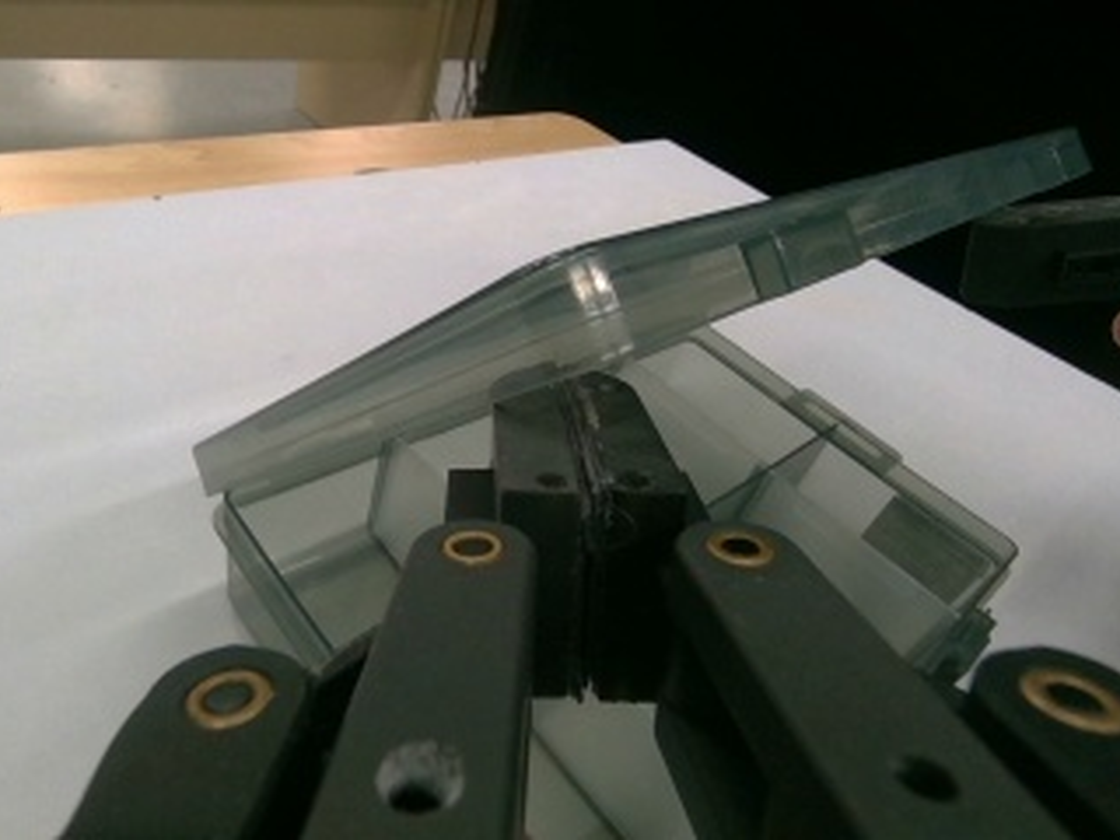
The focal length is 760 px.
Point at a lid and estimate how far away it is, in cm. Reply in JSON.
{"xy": [610, 299], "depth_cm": 8.7}
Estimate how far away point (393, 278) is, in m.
0.35
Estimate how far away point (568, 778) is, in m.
0.18
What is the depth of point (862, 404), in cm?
35.9
